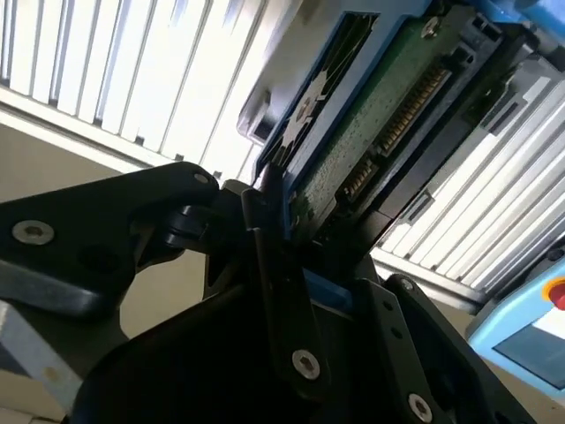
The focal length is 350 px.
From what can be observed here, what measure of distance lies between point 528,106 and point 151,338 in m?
0.371

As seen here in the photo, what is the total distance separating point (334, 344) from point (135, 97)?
301 millimetres

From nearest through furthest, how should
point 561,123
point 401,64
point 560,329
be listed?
point 401,64 → point 561,123 → point 560,329

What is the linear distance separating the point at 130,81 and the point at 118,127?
4.6 cm

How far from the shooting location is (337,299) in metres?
0.102

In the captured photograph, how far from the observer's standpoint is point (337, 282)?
0.112 metres

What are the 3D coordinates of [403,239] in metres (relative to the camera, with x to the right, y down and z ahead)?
(0.137, 0.034, 0.394)

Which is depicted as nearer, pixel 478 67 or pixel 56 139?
pixel 478 67

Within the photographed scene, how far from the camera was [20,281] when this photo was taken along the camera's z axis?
62mm

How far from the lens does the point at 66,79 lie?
1.001ft

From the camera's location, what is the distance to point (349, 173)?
4.22 inches

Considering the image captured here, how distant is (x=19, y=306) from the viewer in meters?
0.063

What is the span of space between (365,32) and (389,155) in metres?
0.062

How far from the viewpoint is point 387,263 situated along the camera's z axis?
0.414 metres

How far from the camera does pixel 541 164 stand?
0.345 metres

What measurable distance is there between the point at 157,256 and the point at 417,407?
0.074m

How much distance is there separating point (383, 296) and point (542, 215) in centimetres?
37.7

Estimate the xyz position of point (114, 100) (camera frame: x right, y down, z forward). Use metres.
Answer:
(-0.151, -0.099, 0.315)

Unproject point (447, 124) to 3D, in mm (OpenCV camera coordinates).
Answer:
(45, -23, 93)

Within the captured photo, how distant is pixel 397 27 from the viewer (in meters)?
0.106

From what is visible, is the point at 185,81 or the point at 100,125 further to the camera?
the point at 100,125

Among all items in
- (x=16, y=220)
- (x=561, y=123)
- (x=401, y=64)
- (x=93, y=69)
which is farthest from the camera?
(x=561, y=123)

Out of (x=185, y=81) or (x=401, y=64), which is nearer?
(x=401, y=64)
